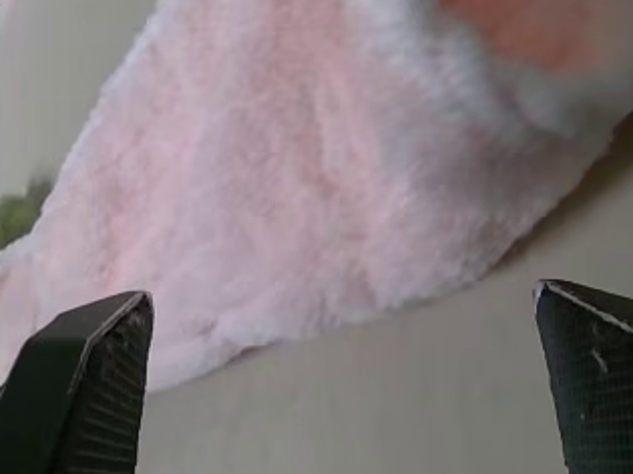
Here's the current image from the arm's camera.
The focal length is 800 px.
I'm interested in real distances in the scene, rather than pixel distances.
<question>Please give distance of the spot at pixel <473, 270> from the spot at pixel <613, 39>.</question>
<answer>Close to 0.040m.</answer>
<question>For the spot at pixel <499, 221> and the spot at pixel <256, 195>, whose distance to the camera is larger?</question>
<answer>The spot at pixel <256, 195> is further away.</answer>
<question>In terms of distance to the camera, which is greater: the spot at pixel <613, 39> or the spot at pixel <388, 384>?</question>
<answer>My answer is the spot at pixel <388, 384>.</answer>
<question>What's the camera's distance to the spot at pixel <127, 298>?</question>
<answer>It's 0.100m away.</answer>
